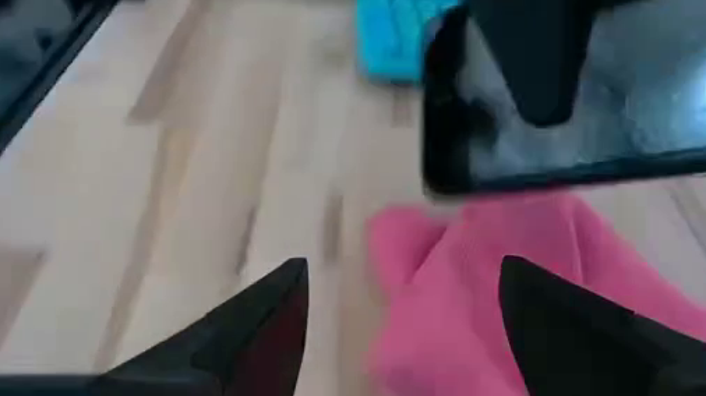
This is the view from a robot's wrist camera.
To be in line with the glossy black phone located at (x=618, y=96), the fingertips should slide 0.057 m right.
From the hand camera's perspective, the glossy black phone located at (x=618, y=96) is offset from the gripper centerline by 0.040 m up.
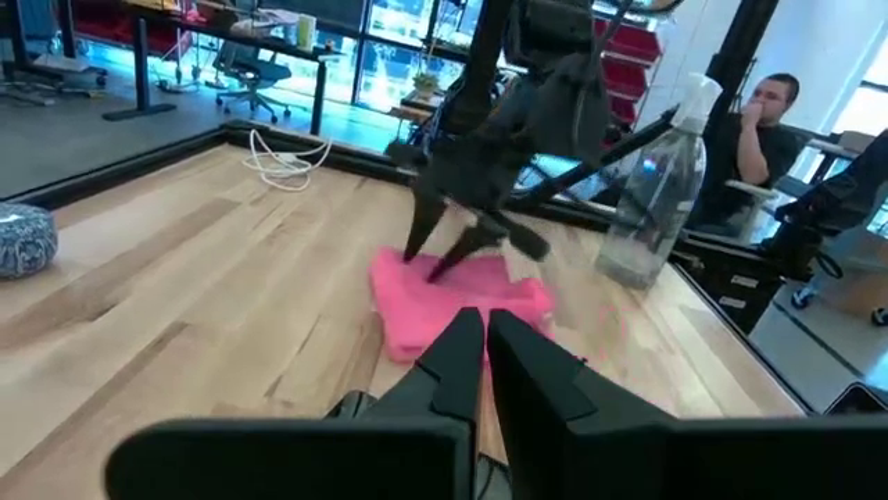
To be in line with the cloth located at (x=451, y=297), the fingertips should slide 0.007 m left.
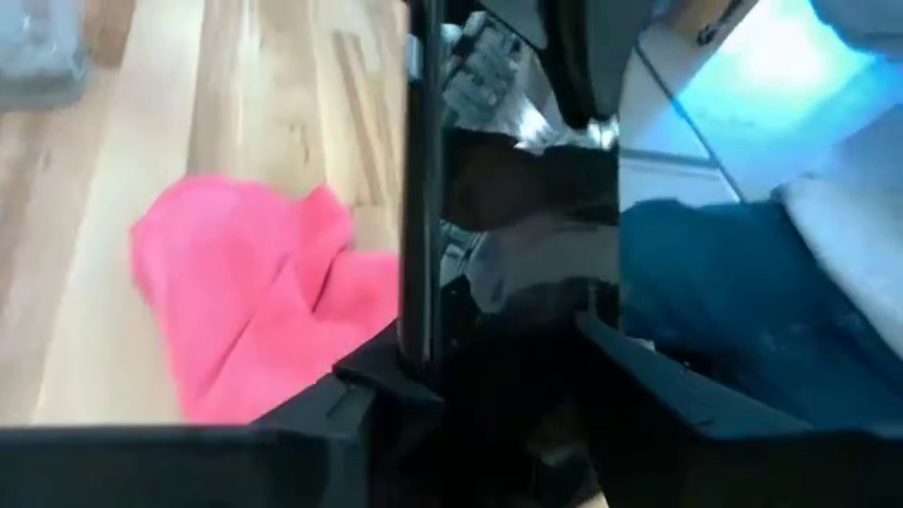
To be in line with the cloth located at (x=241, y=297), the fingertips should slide 0.133 m left.
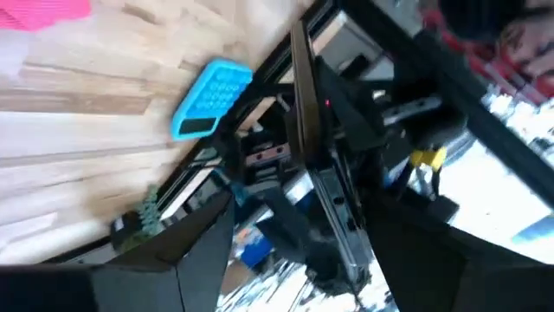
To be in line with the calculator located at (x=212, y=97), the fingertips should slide 0.118 m left.
